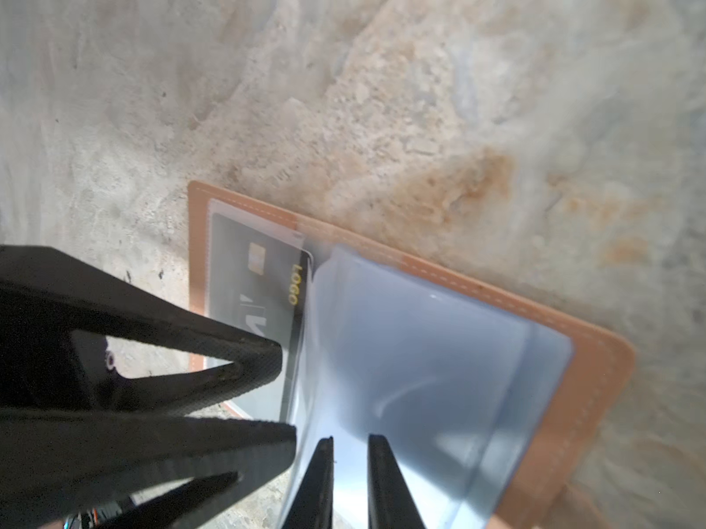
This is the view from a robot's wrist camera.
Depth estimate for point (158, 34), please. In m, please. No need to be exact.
0.15 m
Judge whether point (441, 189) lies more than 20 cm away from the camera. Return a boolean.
false
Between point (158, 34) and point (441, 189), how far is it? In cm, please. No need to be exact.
16 cm
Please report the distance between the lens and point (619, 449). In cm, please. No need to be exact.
7 cm
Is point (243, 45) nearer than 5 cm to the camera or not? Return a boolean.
false
